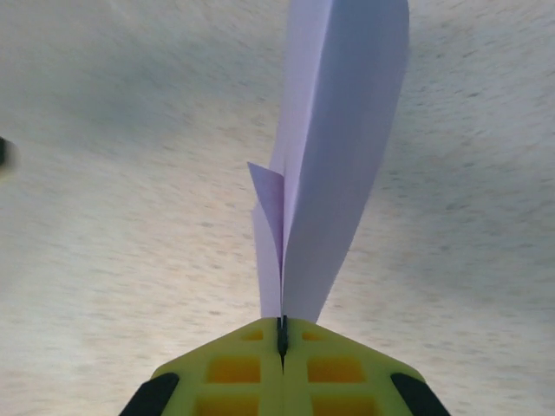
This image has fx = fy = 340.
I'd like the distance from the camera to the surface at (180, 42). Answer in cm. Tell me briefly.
Depth: 37.0cm.
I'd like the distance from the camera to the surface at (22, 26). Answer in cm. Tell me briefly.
Depth: 45.1cm.
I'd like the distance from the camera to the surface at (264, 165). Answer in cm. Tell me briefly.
Depth: 30.0cm.
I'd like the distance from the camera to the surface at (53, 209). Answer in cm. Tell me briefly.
Depth: 34.5cm.
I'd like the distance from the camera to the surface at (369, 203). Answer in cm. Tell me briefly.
Depth: 26.7cm.
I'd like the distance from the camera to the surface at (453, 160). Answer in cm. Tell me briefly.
Depth: 26.0cm.
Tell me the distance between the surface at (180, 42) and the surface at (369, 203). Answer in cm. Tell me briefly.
27.3cm
